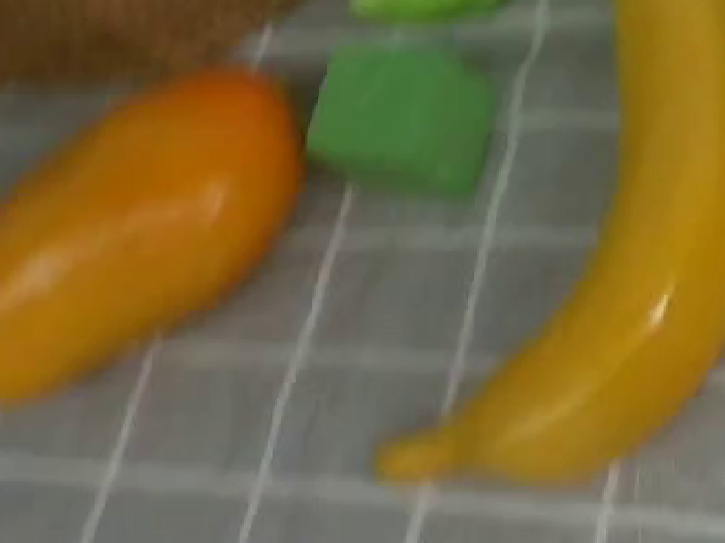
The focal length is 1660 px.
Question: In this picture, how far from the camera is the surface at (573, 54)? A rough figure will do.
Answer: 0.47 meters

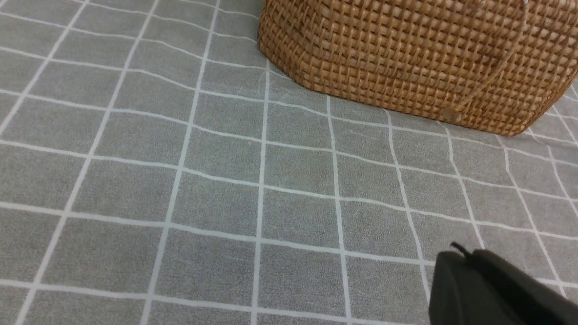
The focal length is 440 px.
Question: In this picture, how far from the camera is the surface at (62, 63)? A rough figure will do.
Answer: 0.29 meters

